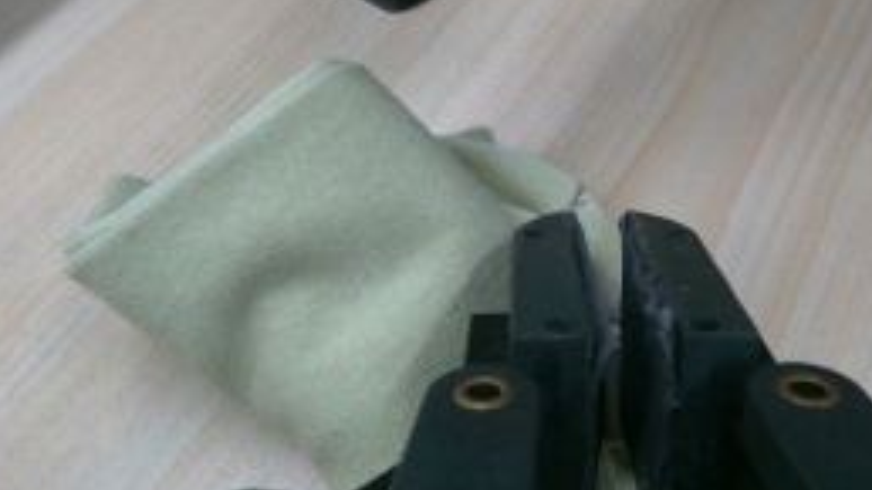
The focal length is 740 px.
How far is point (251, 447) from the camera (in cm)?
12.0
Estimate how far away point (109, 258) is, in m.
0.09
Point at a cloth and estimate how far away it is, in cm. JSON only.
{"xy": [305, 261], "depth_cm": 9.7}
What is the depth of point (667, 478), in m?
0.07
